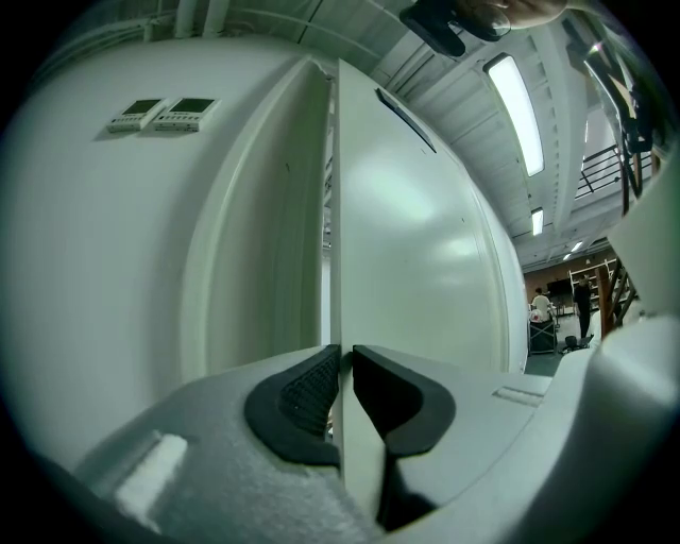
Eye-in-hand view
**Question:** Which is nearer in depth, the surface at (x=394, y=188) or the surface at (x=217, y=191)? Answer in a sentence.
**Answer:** I'd say the surface at (x=217, y=191).

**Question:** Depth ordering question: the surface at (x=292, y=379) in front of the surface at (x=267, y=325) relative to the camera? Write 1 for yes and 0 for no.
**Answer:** 1

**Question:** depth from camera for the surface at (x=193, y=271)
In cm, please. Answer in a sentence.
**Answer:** I'd say 10.3cm.

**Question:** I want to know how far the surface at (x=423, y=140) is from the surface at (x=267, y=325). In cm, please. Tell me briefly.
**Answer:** 59.3cm

